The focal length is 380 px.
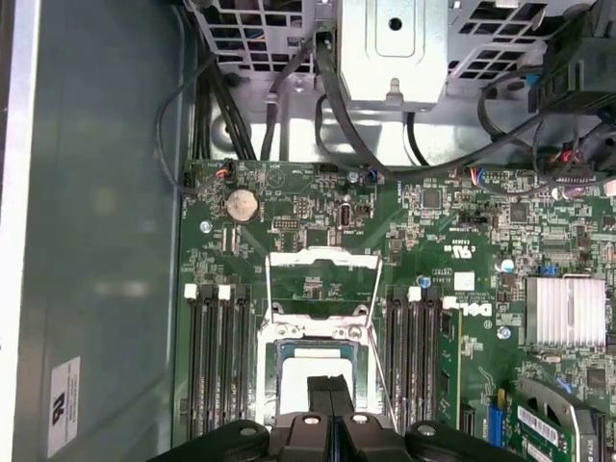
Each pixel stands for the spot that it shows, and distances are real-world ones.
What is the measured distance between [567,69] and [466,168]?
0.074 m

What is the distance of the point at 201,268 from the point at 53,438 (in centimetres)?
12.8

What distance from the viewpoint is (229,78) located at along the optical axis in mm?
263

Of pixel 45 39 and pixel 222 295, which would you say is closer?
pixel 45 39

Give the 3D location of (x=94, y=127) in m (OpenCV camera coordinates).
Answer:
(-0.084, -0.043, 0.150)

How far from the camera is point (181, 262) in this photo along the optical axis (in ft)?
0.808

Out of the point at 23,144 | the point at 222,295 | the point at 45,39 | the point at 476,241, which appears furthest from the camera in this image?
the point at 476,241

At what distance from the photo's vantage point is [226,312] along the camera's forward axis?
242mm

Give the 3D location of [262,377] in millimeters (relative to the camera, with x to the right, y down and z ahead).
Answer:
(-28, 90, 240)

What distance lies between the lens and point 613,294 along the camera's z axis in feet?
0.812

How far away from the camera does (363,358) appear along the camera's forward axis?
24.1cm

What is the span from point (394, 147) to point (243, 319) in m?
0.154

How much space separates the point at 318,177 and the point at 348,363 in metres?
0.119

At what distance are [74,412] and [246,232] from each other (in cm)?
13.5

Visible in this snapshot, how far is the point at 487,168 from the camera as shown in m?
0.251

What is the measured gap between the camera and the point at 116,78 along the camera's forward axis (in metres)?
0.166

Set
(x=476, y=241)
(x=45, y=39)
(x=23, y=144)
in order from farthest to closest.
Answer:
(x=476, y=241) → (x=45, y=39) → (x=23, y=144)

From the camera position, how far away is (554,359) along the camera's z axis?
0.242 metres

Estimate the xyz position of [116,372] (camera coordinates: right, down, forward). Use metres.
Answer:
(-0.086, 0.062, 0.173)

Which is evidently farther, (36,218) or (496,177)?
(496,177)

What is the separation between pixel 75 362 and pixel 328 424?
9.7 centimetres

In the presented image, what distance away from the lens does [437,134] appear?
265mm

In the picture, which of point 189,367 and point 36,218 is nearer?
point 36,218
